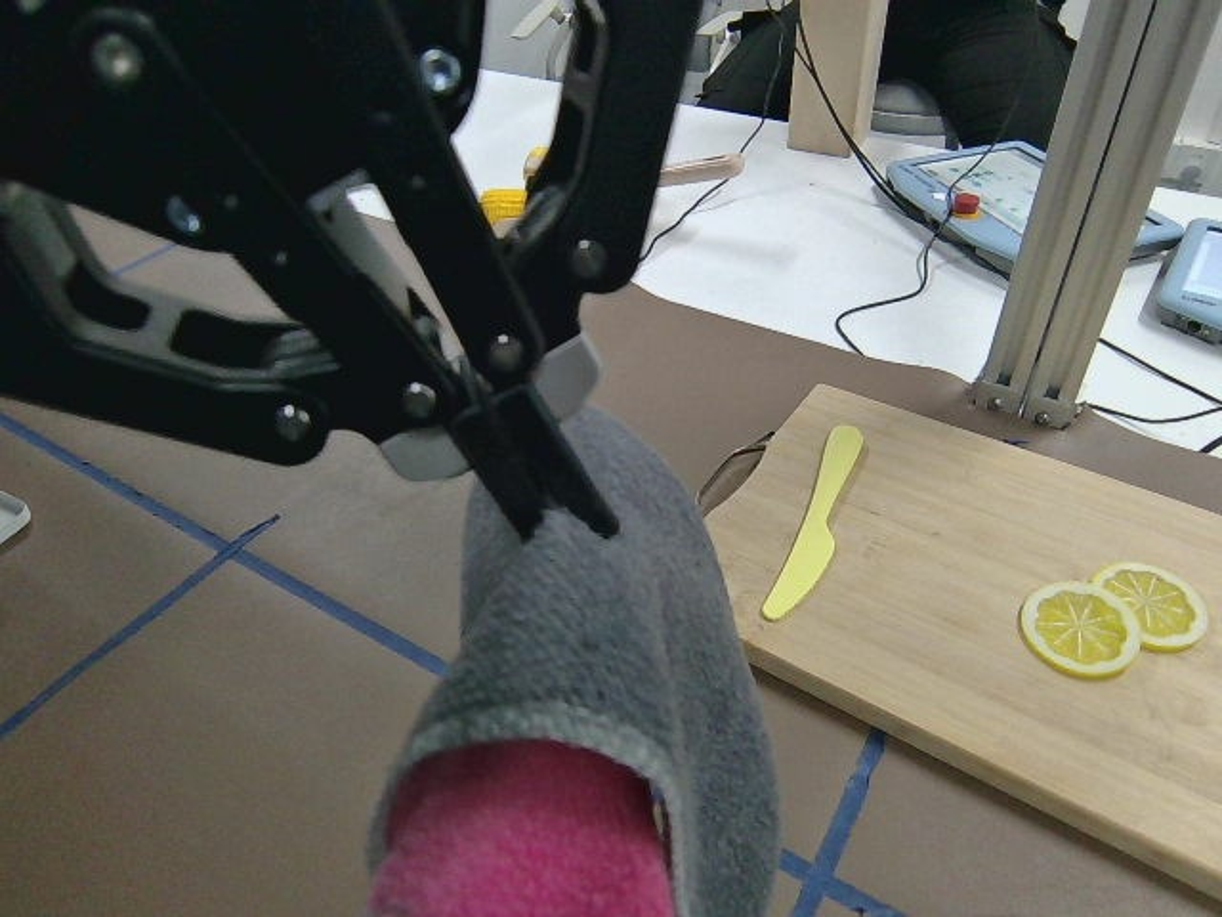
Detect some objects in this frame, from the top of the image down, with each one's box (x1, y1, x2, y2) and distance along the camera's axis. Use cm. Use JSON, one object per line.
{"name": "wooden handle", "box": [659, 153, 745, 187], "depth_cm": 109.6}
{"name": "wooden cutting board", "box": [708, 386, 1222, 898], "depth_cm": 53.3}
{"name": "yellow plastic knife", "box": [762, 426, 863, 621], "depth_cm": 52.3}
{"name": "white plastic object", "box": [0, 491, 31, 544], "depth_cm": 60.1}
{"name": "lemon slice", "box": [1092, 562, 1209, 651], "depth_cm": 47.8}
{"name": "lemon slice", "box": [1020, 583, 1142, 678], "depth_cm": 47.0}

